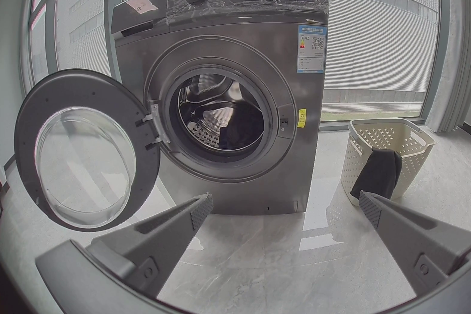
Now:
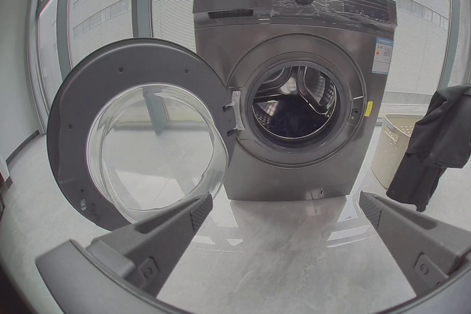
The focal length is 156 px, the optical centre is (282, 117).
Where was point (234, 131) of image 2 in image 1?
[156, 144]
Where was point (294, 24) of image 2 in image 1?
[191, 28]
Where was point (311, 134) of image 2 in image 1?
[248, 146]
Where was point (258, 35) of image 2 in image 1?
[161, 46]
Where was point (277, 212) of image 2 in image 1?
[224, 226]
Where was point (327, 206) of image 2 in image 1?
[278, 223]
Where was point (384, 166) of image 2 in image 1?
[351, 179]
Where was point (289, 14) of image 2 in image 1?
[184, 19]
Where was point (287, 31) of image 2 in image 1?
[186, 37]
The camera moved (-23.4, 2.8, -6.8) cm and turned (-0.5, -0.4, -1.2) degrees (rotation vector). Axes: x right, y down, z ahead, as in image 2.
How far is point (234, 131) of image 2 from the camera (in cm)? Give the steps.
In image 1: (156, 144)
Lens distortion: too large to triangulate
Depth ≈ 45.0 cm
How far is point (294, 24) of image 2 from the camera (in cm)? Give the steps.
In image 1: (191, 28)
Lens distortion: too large to triangulate
Depth ≈ 36.8 cm
